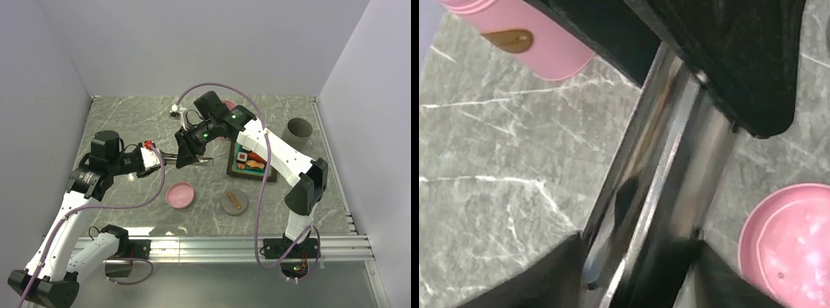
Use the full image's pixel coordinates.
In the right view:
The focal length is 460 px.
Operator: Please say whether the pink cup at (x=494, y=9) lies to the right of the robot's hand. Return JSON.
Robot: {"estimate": false}
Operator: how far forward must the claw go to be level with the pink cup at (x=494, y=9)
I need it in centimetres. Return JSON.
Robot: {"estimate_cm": 30.1}
